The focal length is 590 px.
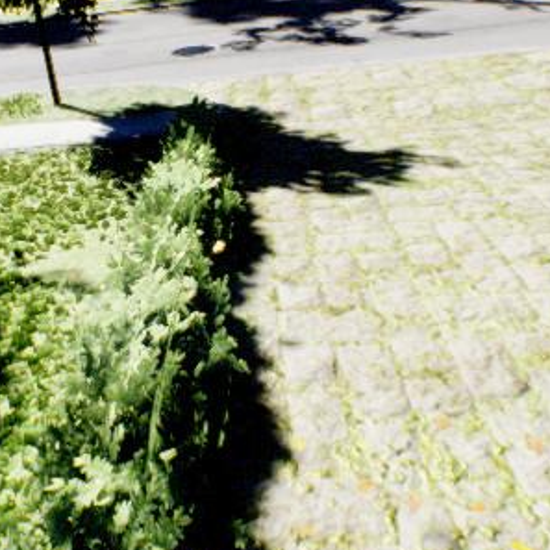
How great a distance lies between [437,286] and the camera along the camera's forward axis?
17.1 ft

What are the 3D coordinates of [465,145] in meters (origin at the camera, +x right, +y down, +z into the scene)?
(2.42, -1.75, 8.23)

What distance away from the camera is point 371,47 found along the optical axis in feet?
42.1

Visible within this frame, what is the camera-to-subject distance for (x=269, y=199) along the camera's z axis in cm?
695

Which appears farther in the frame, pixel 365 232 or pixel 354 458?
pixel 365 232

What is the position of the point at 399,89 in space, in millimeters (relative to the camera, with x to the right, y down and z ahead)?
(2058, -3198, 10365)

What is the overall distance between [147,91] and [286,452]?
30.0 ft

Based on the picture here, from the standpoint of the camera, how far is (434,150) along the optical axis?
8107mm

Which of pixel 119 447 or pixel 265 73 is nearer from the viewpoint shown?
pixel 119 447

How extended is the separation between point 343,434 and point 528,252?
2.81 metres

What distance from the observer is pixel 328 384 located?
4.19m

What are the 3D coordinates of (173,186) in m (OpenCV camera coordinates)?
(-1.06, -0.93, 6.02)

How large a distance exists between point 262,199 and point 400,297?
2.42 m

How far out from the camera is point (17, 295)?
497 centimetres

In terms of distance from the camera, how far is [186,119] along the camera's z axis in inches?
317

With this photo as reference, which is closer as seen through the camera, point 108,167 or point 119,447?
point 119,447

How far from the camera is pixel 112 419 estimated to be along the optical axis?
3120 mm

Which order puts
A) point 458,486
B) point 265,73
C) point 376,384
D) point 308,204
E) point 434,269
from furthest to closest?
1. point 265,73
2. point 308,204
3. point 434,269
4. point 376,384
5. point 458,486

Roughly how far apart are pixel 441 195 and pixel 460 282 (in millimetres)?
1838

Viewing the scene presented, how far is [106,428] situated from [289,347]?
1.72 metres

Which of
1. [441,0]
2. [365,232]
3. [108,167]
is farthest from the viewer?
[441,0]

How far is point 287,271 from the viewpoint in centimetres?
549

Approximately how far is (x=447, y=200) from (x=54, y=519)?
212 inches
